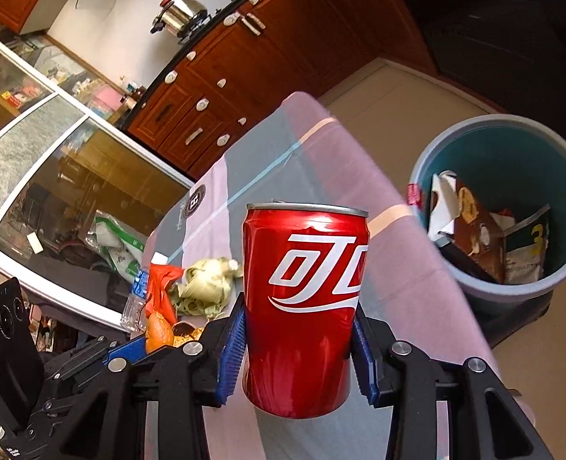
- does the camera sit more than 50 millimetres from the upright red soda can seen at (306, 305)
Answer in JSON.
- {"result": true}
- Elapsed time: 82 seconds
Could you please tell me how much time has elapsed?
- 82 seconds
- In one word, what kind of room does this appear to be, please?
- Kitchen
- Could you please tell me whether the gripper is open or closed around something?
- Closed around an object
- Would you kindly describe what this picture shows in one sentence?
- A black robotic gripper with blue fingertips holds a red can with white lettering above a striped cloth-like surface, with a round bin of rubbish and wooden cabinets with drawers in the background.
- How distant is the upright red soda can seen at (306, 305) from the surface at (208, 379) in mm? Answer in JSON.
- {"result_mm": 42}
